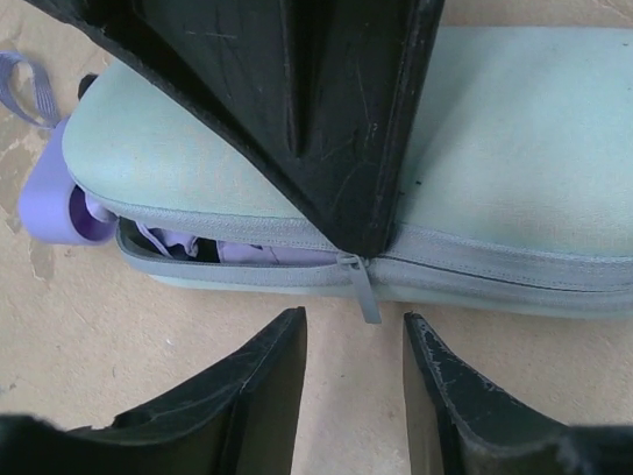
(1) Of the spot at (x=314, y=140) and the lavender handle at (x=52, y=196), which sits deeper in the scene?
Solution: The lavender handle at (x=52, y=196) lies farther out.
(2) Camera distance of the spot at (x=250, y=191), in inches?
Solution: That's 5 in.
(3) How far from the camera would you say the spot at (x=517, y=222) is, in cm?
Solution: Estimated at 11 cm.
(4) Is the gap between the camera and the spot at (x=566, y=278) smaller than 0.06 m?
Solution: No
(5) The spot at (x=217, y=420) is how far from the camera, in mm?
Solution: It's about 74 mm away.
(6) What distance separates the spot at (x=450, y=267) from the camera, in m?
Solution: Approximately 0.12 m.
